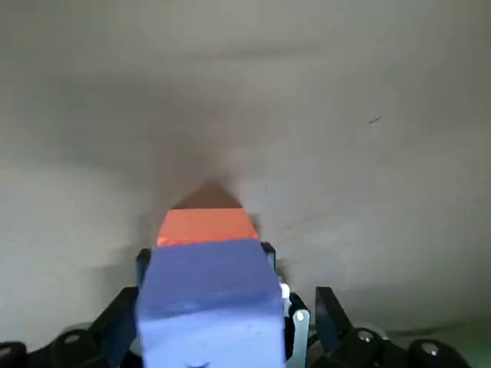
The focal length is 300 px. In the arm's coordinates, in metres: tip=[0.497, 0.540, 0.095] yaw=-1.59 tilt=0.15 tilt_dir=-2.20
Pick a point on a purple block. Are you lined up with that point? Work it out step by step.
Purple block: at (208, 298)
Spot straight below the gripper: (230, 289)
Offset right in the picture ≈ -0.010 m
Offset up in the picture ≈ 0.020 m (as if seen from straight overhead; perspective puts the point's pixel below the landing spot)
Picture right, in the arm's axes = (cos(yaw), sin(yaw)) = (cos(-1.59), sin(-1.59)) = (-0.019, -1.000)
Picture up, in the arm's axes = (-sin(yaw), cos(yaw)) = (1.000, -0.019)
Move = offset right × picture right + offset up × picture up = -0.010 × (-0.019, -1.000) + 0.020 × (1.000, -0.019) = (0.020, 0.010) m
New position = tip + move = (0.497, 0.540) + (0.020, 0.010) = (0.517, 0.550) m
Length of the move = √(0.020² + 0.010²) = 0.022 m
Lined up (within 0.02 m)? 0.022 ≥ 0.02, so no
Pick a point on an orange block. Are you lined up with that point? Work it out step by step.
Orange block: at (206, 227)
Spot straight below the gripper: (230, 289)
Offset right in the picture ≈ -0.011 m
Offset up in the picture ≈ 0.022 m
Picture right, in the arm's axes = (cos(yaw), sin(yaw)) = (cos(-1.59), sin(-1.59)) = (-0.019, -1.000)
Picture up, in the arm's axes = (-sin(yaw), cos(yaw)) = (1.000, -0.019)
Move = offset right × picture right + offset up × picture up = -0.011 × (-0.019, -1.000) + 0.022 × (1.000, -0.019) = (0.022, 0.011) m
New position = tip + move = (0.497, 0.540) + (0.022, 0.011) = (0.519, 0.551) m
Length of the move = √(0.022² + 0.011²) = 0.025 m
Lined up (within 0.02 m)? 0.025 ≥ 0.02, so no
